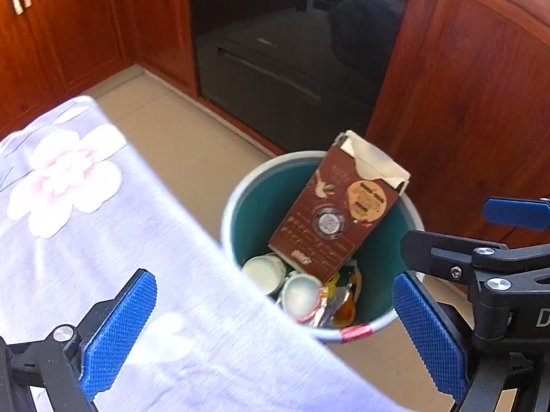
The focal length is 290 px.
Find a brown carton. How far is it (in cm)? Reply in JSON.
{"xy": [356, 183], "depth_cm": 34.3}
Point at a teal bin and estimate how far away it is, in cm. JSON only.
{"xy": [263, 198], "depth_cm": 37.7}
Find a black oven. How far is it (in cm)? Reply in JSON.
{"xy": [298, 8], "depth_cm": 49.2}
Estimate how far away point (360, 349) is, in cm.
60.1
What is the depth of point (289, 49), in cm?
57.8
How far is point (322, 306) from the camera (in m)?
0.372
